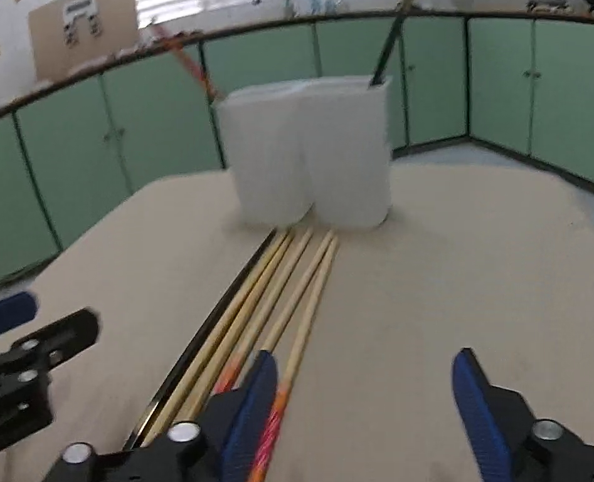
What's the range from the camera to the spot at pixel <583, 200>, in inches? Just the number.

49.7

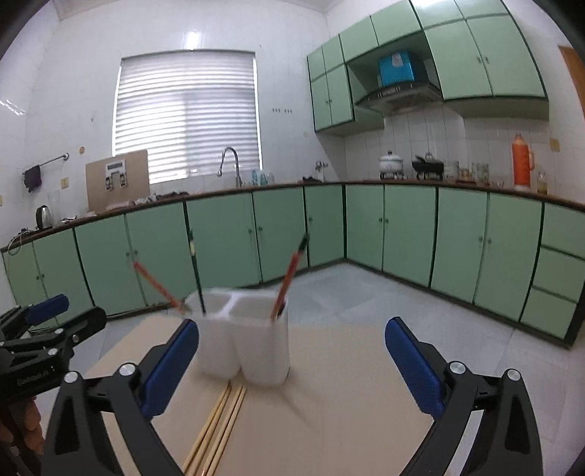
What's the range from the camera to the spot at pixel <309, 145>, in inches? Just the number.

96.1

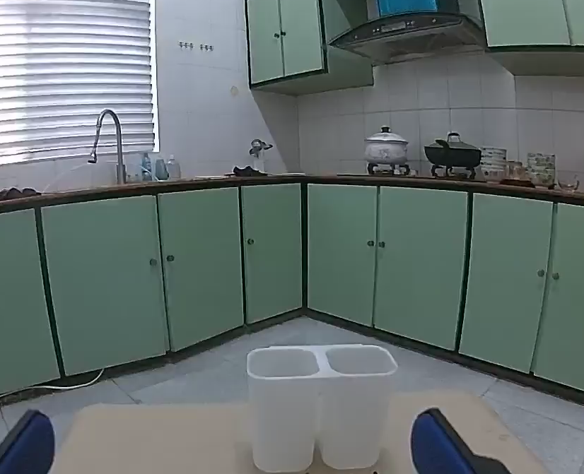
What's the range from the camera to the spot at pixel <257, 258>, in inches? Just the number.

84.2

